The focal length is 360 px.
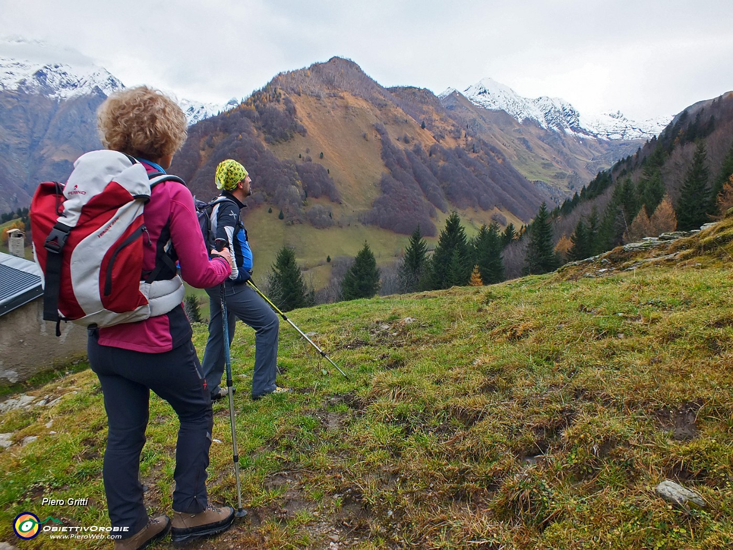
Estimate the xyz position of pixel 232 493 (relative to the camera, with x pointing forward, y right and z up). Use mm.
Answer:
(3631, -1367, -2225)

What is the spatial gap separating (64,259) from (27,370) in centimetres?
1541

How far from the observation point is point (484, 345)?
604 cm

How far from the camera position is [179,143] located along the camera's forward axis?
3.05 metres

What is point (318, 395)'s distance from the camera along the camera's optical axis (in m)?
5.62

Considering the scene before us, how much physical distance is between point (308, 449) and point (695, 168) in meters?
71.9

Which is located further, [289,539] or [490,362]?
[490,362]

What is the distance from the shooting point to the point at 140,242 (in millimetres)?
2424

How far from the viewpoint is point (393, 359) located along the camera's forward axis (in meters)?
6.65

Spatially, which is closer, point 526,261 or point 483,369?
point 483,369

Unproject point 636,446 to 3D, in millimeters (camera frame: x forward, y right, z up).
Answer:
(2990, 2263, -1438)

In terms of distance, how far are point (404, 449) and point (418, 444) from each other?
16 cm

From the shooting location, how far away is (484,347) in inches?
235

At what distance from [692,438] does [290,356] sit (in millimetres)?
6582

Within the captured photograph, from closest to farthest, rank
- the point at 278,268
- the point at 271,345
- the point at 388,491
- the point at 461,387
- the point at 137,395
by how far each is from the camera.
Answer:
the point at 137,395, the point at 388,491, the point at 461,387, the point at 271,345, the point at 278,268

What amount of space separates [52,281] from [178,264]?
788 mm

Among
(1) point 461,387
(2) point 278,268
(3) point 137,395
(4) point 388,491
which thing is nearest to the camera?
(3) point 137,395

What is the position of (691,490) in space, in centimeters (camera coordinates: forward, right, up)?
(253, 231, -153)

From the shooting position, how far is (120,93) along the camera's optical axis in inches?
108

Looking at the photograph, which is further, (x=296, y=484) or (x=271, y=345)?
(x=271, y=345)

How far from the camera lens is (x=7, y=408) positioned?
828 centimetres

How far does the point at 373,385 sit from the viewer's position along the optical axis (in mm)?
5441

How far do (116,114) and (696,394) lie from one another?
5.55 meters
